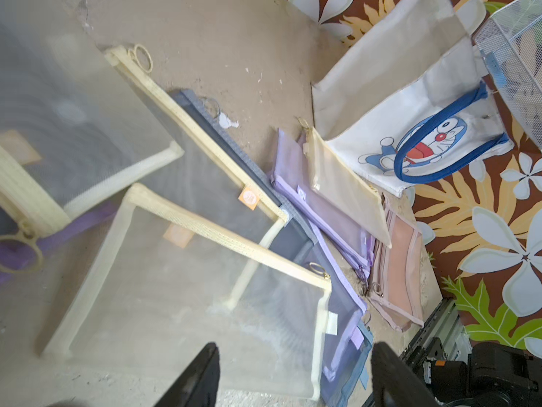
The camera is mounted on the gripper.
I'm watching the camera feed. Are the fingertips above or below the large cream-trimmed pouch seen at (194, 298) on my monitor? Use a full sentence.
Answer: In the photo, the fingertips are below the large cream-trimmed pouch seen at (194, 298).
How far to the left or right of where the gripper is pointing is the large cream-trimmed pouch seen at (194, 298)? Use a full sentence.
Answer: The TCP must translate sideways to align with the large cream-trimmed pouch seen at (194, 298), by 0.092 meters left.
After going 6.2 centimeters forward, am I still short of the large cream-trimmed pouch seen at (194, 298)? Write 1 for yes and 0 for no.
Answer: 1
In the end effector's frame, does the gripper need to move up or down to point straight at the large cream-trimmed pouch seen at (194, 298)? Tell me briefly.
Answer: Go down.
